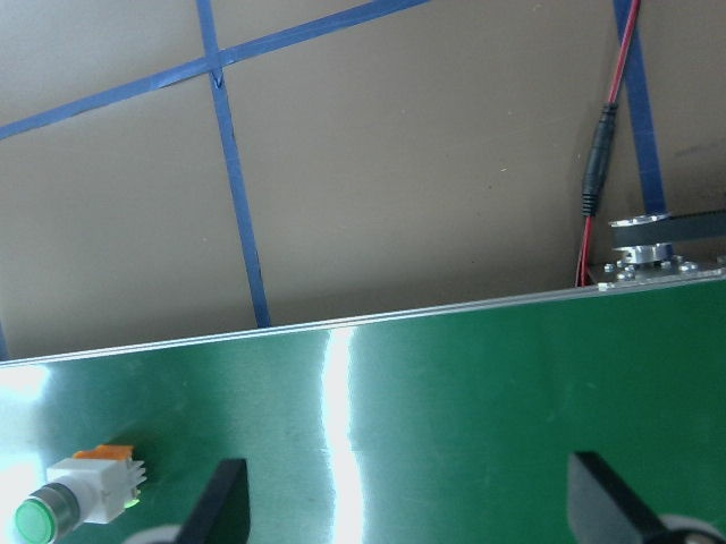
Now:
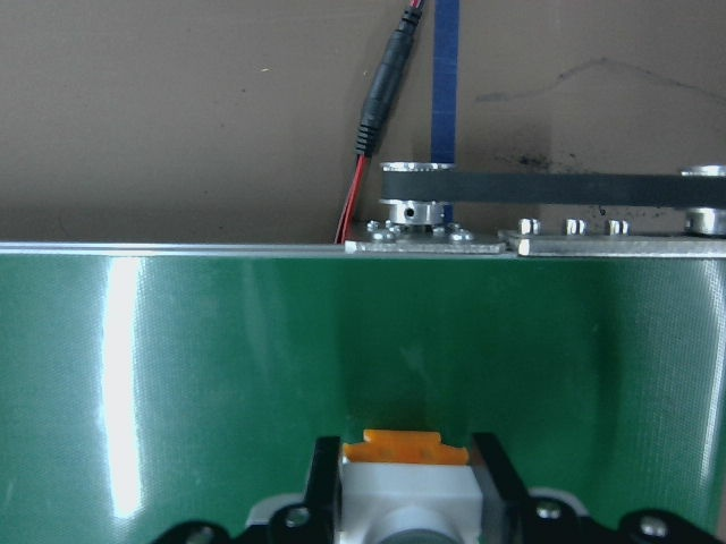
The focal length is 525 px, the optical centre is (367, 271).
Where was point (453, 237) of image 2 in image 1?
[681, 268]
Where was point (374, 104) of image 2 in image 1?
[592, 178]
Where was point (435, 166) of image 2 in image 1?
[654, 218]
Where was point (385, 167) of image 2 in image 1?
[612, 224]
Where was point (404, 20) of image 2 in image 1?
[605, 114]
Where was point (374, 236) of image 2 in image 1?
[618, 276]
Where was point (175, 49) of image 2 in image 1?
[440, 170]
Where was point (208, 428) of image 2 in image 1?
[519, 423]
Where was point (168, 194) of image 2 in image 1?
[446, 268]
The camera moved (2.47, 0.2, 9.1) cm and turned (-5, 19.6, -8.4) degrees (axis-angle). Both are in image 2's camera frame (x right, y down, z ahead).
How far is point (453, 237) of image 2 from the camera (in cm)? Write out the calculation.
In image 1: (681, 268)
Lens distortion: small
Without the rotation = (681, 268) rotated by (5, -19.6, 8.4) degrees = (473, 253)
Parallax in x = 473 - 453 = 20 px
Pixels from centre = 473 - 367 = 106 px
Depth = (focal length * move right - pixels from centre * move ahead) / parallax = (525 * 2.47 - 106 * 9.1) / 20 = (1296.75 - 964.6) / 20 = 332.15 / 20 = 16.6 cm
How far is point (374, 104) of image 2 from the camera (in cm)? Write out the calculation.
In image 1: (592, 178)
Lens distortion: small
Without the rotation = (592, 178) rotated by (5, -19.6, 8.4) degrees = (416, 159)
Parallax in y = 159 - 104 = 55 px
Pixels from centre = 159 - 271 = -112 px
Depth = (focal length * move down - pixels from centre * move ahead) / parallax = (525 * 0.2 - (-112) * 9.1) / 55 = (105 - (-1019.2)) / 55 = 1124.2 / 55 = 20.4 cm
